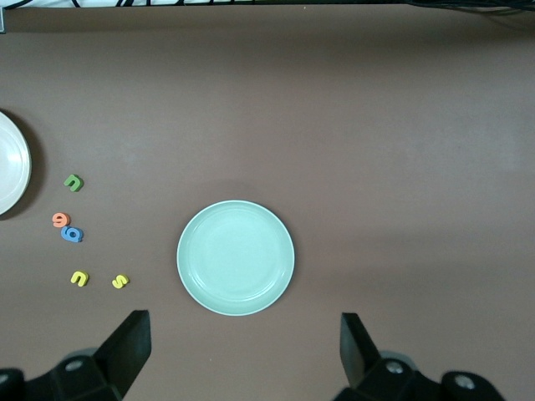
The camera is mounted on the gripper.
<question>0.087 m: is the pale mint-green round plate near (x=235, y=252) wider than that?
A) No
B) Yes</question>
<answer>B)</answer>
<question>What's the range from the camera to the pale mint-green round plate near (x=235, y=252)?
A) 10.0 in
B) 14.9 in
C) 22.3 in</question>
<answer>C)</answer>
